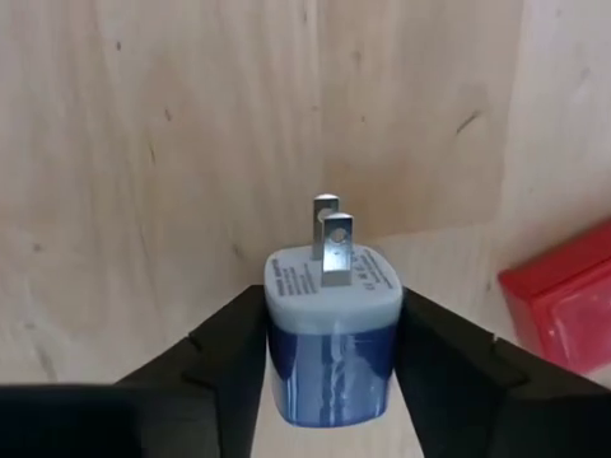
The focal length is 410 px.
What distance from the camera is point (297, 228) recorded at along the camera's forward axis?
0.11m

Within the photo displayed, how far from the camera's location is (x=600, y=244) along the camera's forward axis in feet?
0.37

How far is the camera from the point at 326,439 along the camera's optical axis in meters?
0.14

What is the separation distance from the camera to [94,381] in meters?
0.11

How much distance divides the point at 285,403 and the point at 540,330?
73 mm

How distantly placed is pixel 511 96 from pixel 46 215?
0.383ft

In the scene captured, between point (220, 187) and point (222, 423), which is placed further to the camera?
point (220, 187)

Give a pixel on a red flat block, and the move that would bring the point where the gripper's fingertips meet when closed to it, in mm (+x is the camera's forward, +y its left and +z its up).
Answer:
(602, 286), offset (1, -72, 4)

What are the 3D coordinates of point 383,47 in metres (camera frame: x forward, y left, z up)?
(0.094, -0.018, 0.041)

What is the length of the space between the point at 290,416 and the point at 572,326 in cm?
7.9

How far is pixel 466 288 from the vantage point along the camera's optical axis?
12.3cm

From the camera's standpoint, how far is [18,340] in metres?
0.11

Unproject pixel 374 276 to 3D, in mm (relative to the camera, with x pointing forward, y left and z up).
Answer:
(93, -15, -11)

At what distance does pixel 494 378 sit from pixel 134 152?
0.08 m

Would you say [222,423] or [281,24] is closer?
[222,423]

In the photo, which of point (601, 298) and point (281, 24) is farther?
point (601, 298)

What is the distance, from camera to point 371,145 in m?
0.10

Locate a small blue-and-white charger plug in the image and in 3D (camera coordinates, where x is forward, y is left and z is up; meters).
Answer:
(331, 333), at (0.086, -0.005, -0.022)

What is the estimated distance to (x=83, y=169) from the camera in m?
0.09
